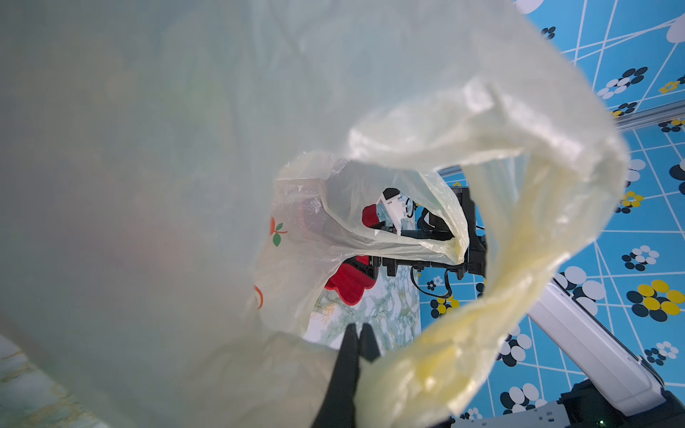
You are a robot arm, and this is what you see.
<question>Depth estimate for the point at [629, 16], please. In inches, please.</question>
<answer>20.4 in</answer>
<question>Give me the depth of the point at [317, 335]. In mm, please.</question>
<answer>387 mm</answer>
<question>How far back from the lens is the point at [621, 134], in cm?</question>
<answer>74.3 cm</answer>
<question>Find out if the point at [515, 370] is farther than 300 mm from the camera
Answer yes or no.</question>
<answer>yes</answer>
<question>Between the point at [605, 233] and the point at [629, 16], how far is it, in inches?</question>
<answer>19.8 in</answer>
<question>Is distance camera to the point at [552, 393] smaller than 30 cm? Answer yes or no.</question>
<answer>no</answer>
